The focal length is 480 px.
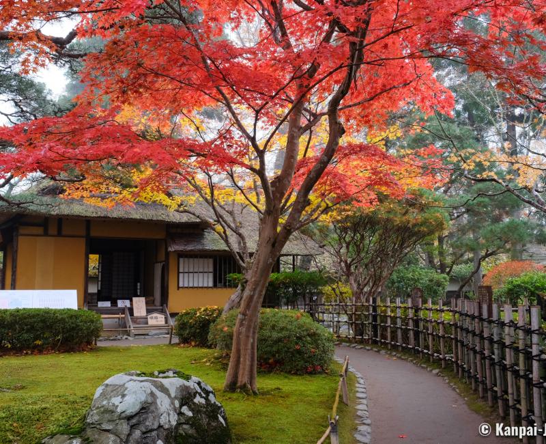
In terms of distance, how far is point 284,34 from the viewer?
641 cm

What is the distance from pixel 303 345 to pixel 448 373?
2.56m

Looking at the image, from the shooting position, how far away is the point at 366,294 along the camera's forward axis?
16.5 m

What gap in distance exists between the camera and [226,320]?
9.32 meters

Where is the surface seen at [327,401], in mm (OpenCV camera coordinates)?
(694, 2299, 6141)

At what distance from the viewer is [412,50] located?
5797 mm

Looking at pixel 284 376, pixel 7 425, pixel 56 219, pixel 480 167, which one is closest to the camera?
pixel 7 425

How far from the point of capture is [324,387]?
23.0 ft

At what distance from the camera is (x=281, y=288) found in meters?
15.1

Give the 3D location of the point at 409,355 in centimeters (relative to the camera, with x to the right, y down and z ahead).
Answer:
(293, 287, 1034)

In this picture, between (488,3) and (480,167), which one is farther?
(480,167)

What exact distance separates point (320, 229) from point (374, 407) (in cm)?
972

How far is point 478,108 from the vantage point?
23.0 meters

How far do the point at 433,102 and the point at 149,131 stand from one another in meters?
6.25

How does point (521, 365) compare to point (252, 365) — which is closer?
point (521, 365)

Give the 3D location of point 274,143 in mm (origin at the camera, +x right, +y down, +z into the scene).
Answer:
(25, -1885, 11586)

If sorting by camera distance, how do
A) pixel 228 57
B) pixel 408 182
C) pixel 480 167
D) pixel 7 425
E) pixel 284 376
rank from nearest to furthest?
pixel 7 425 → pixel 228 57 → pixel 284 376 → pixel 408 182 → pixel 480 167

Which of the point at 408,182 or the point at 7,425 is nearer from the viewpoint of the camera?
the point at 7,425

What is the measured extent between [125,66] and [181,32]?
3.34 feet

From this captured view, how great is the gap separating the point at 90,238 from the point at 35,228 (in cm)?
190

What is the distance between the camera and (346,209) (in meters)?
14.2

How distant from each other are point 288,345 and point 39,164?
15.7 feet

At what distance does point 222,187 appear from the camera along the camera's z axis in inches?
480
